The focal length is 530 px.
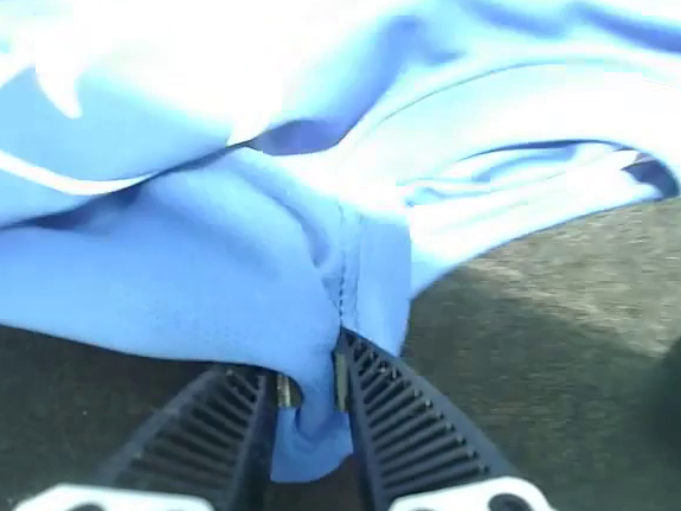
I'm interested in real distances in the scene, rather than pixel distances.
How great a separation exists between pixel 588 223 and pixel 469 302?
4.0 centimetres

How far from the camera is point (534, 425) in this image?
176mm

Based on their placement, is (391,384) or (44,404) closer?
(391,384)

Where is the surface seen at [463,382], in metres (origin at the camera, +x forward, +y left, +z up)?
(0.171, -0.040, -0.041)

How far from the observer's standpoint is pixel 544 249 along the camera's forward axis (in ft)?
0.504

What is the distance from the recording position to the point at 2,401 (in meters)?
0.175

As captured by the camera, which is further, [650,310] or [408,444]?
[650,310]

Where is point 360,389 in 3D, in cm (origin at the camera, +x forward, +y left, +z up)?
(11.2, -0.4, -2.8)

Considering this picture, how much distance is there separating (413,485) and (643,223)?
109mm

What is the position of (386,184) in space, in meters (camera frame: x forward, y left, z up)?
(0.146, -0.013, 0.019)

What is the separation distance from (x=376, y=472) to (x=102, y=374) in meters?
0.116

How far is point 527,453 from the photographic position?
17.9 centimetres

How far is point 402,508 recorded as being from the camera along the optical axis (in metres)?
0.077

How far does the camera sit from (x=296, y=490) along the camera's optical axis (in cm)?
18.5

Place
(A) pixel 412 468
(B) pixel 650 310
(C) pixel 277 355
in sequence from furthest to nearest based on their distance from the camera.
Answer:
(B) pixel 650 310 > (C) pixel 277 355 > (A) pixel 412 468

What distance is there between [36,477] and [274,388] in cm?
11.7

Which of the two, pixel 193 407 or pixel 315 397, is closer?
pixel 193 407

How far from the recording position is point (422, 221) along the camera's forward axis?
0.146m

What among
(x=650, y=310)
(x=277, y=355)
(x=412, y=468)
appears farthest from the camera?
(x=650, y=310)

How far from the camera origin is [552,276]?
0.158 m

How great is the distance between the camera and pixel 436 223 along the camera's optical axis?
0.146 meters

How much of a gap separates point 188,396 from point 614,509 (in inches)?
6.41

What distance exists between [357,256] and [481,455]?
65 millimetres
